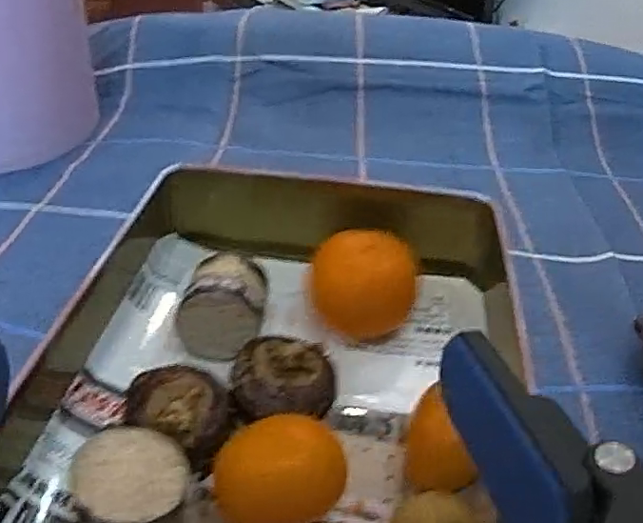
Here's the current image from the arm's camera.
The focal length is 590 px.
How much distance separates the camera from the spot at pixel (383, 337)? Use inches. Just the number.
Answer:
9.4
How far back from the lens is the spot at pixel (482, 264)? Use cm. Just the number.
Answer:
25.1
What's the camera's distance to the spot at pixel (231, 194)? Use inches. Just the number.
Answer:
10.3
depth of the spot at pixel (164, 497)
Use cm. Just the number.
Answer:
14.3
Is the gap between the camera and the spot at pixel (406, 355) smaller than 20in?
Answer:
yes
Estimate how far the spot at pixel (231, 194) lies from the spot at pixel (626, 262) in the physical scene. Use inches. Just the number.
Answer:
8.4
